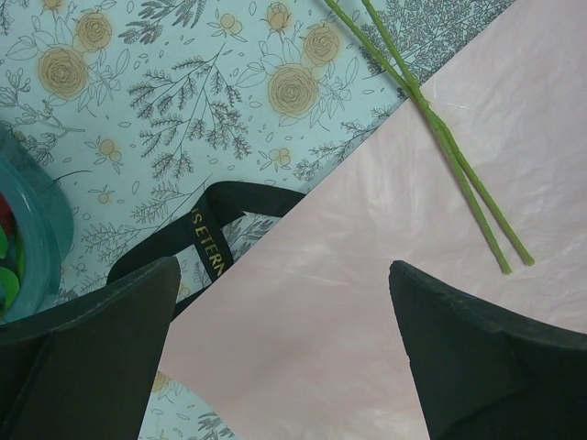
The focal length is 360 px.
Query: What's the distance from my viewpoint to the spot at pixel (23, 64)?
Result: Approximately 28.0 centimeters.
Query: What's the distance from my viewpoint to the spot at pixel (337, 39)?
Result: Approximately 27.5 centimeters.
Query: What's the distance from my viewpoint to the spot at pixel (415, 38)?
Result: Approximately 27.4 centimeters.
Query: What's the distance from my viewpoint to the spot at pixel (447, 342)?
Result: Approximately 9.6 centimeters.
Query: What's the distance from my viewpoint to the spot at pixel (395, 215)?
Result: Approximately 29.4 centimeters.
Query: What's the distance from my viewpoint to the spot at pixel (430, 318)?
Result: Approximately 10.7 centimeters.
